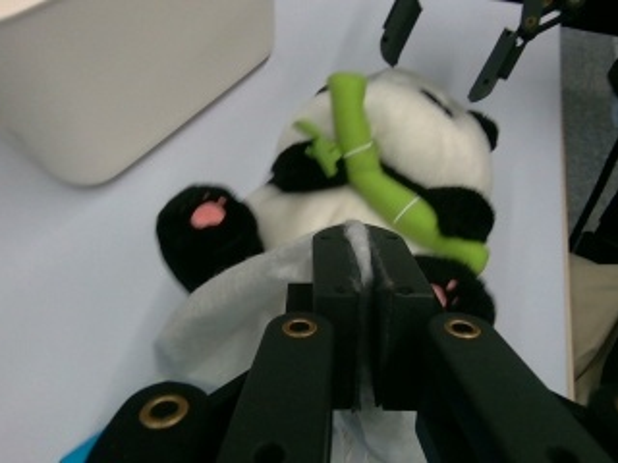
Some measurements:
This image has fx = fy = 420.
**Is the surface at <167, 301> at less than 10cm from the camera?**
no

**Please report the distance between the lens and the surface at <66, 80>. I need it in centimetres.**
25.7cm

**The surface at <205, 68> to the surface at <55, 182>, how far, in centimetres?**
15.5cm

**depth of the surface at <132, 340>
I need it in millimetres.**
277mm

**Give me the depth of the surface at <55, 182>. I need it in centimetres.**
34.3cm

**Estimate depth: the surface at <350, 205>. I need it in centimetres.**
21.0cm

